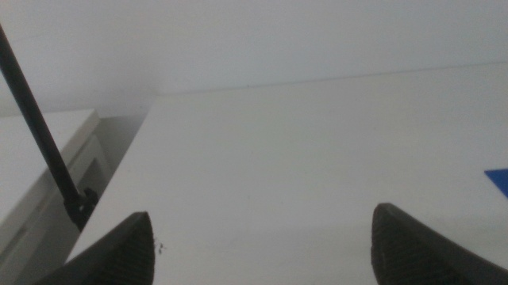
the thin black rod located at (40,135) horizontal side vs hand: Left.
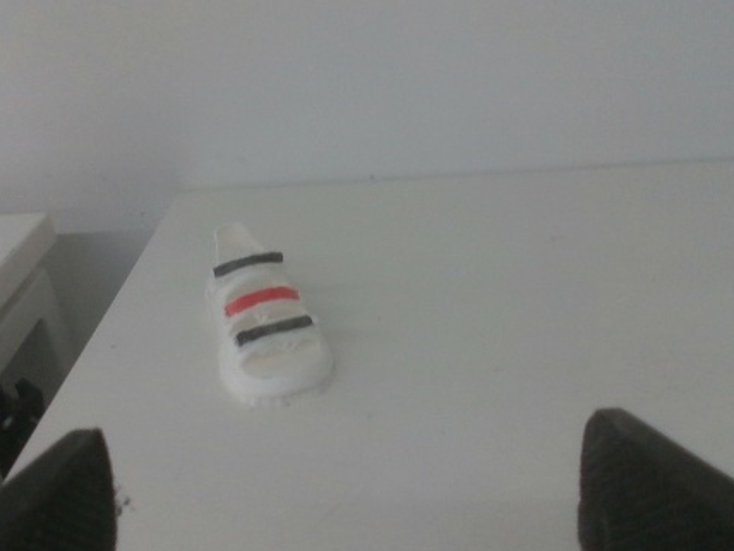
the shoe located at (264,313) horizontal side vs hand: Left.
